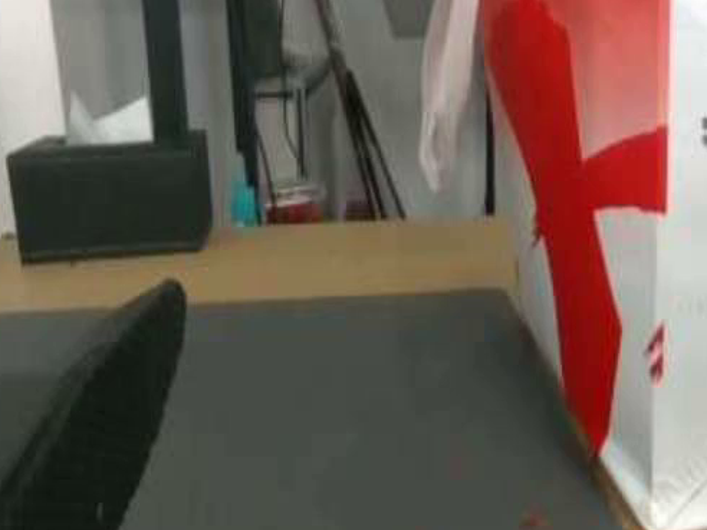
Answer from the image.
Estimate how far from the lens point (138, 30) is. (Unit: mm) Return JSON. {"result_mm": 1124}
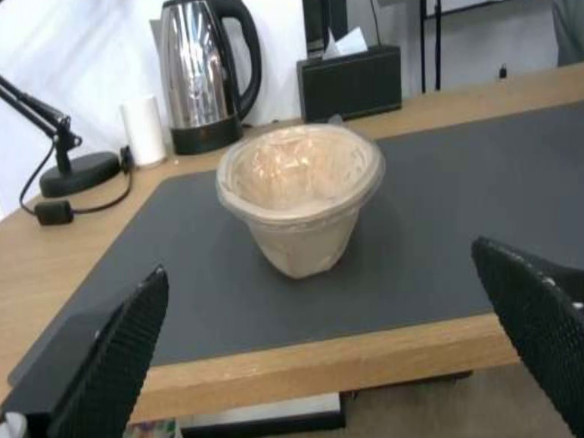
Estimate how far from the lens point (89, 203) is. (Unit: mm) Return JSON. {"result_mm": 596}
